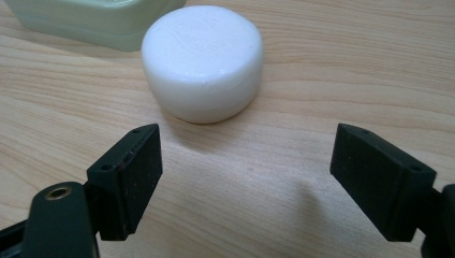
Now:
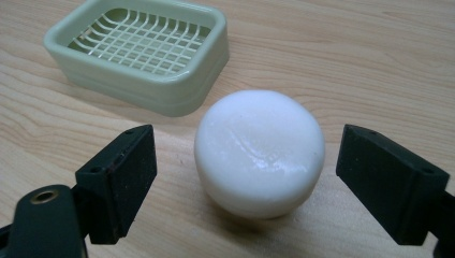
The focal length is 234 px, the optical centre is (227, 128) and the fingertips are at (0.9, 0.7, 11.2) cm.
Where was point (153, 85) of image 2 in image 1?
[105, 12]
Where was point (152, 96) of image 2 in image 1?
[106, 27]
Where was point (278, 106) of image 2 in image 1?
[219, 15]
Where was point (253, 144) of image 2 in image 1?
[194, 44]
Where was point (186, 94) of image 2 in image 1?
[139, 22]
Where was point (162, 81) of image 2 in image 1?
[114, 6]
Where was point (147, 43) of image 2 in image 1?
out of view
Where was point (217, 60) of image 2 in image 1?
out of view
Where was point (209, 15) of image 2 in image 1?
out of view
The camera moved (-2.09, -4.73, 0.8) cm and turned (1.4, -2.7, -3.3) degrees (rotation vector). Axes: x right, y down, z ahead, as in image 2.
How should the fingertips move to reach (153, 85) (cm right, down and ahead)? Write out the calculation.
Match in image 1: (105, 12)
Lens distortion: small
Without the rotation = (105, 12) rotated by (-1.4, 2.7, 3.3) degrees = (126, 15)
Disparity in y = 15 − 85 = -70 px
Pixels from centre = 15 − 128 = -113 px
Depth = (focal length × move down − pixels from centre × move ahead) ÷ disparity = (234 × (-4.73) − (-113) × 0.8) ÷ (-70) = (-1106.82 − (-90.4)) ÷ (-70) = -1016.42 ÷ (-70) = 14.5 cm
Right of the camera = (x − centre x) × depth ÷ focal length = (153 − 227) × 14.5 ÷ 234 = -4.6 cm
Down from the camera = (y − centre y) × depth ÷ focal length = (85 − 128) × 14.5 ÷ 234 = -2.7 cm
From the fingertips = (right, down, depth) − fingertips = (-4.6, -2.7, 14.5) − (0.9, 0.7, 11.2) = (-5.5, -3.4, 3.3) cm
Between the fingers? no
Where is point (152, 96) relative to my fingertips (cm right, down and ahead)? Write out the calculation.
Match in image 1: (106, 27)
Lens distortion: small
Without the rotation = (106, 27) rotated by (-1.4, 2.7, 3.3) degrees = (126, 30)
Disparity in y = 30 − 96 = -66 px
Pixels from centre = 30 − 128 = -98 px
Depth = (focal length × move down − pixels from centre × move ahead) ÷ disparity = (234 × (-4.73) − (-98) × 0.8) ÷ (-66) = (-1106.82 − (-78.4)) ÷ (-66) = -1028.42 ÷ (-66) = 15.6 cm
Right of the camera = (x − centre x) × depth ÷ focal length = (152 − 227) × 15.6 ÷ 234 = -5.0 cm
Down from the camera = (y − centre y) × depth ÷ focal length = (96 − 128) × 15.6 ÷ 234 = -2.1 cm
From the fingertips = (right, down, depth) − fingertips = (-5.0, -2.1, 15.6) − (0.9, 0.7, 11.2) = (-5.9, -2.8, 4.4) cm
Between the fingers? no
